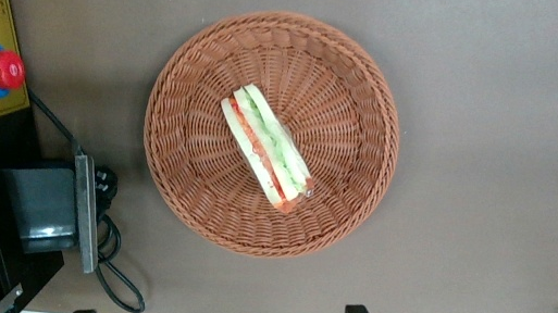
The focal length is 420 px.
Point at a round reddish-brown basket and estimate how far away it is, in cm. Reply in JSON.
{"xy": [191, 153], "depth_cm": 54.3}
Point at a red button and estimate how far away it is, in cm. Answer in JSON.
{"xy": [7, 70], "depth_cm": 45.4}
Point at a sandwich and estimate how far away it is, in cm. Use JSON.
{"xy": [265, 148], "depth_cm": 45.3}
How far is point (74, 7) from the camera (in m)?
0.496
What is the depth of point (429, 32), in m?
0.495
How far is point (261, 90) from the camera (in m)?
0.512
